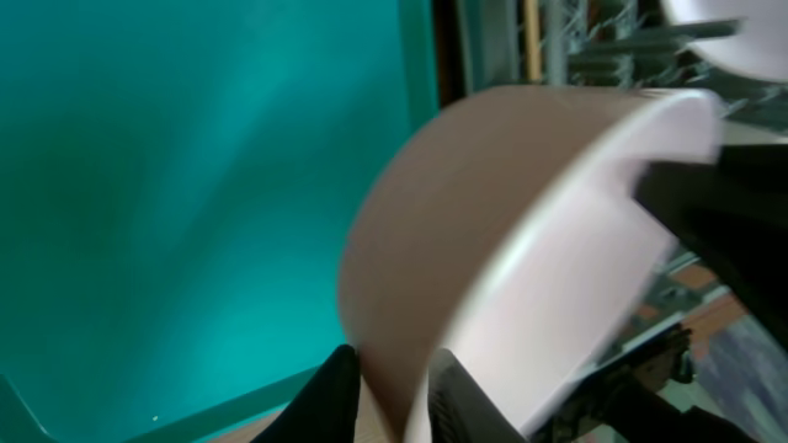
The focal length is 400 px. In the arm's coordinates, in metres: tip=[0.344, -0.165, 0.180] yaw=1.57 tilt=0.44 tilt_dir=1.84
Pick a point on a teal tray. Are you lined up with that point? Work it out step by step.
Teal tray: at (209, 118)
Where the gripper would land: (391, 364)
Gap right in the picture ≈ -0.031 m
Gap up in the picture ≈ 0.043 m
Picture right, in the arm's axes = (cos(yaw), sin(yaw)) = (cos(1.57), sin(1.57)) = (0.001, 1.000)
Picture up, in the arm's axes = (-sin(yaw), cos(yaw)) = (-1.000, 0.001)
Move = gap right · picture right + gap up · picture up = -0.031 · (0.001, 1.000) + 0.043 · (-1.000, 0.001) = (-0.043, -0.031) m
Goal = tip + move = (0.344, -0.165) + (-0.043, -0.031) = (0.301, -0.196) m
Distance to move = √((-0.043)² + (-0.031)²) = 0.053 m
Lined up (within 0.02 m)? 0.053 ≥ 0.02, so no
